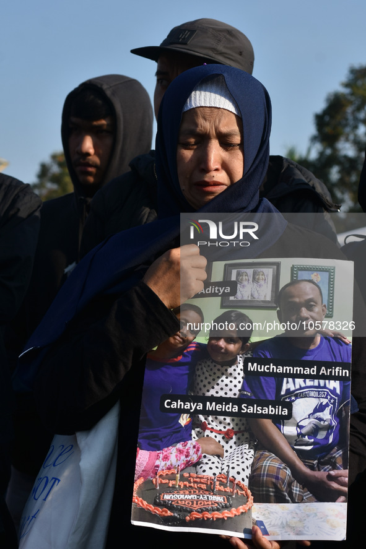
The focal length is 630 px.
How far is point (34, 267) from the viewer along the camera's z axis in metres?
3.31

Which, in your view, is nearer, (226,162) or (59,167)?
(226,162)

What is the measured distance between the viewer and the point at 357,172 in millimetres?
19234

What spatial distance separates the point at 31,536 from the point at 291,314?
3.00 feet

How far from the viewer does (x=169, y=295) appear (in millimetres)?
1645

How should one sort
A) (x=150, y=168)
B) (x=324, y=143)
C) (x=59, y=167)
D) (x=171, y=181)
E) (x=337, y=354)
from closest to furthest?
(x=337, y=354), (x=171, y=181), (x=150, y=168), (x=324, y=143), (x=59, y=167)

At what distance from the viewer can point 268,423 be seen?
5.15 ft

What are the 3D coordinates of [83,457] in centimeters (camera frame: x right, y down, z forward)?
(-26, 48, 166)

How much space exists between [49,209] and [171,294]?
210cm

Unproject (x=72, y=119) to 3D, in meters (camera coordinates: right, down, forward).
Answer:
(-0.60, -0.85, 3.46)

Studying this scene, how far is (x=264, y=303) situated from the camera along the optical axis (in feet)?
5.35

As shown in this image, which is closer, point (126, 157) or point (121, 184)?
point (121, 184)

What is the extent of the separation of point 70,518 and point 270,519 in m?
0.53

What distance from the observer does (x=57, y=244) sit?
3357 millimetres

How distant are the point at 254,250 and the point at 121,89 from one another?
2.22m

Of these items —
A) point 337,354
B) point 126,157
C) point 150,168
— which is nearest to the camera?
point 337,354

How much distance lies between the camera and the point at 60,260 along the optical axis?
329 cm

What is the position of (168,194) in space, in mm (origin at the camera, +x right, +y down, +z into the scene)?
(-46, -249, 1962)

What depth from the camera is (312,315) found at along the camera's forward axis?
162cm

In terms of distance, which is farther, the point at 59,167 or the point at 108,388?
the point at 59,167

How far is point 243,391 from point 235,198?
558 millimetres

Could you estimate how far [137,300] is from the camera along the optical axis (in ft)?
5.34

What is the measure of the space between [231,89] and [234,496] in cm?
112
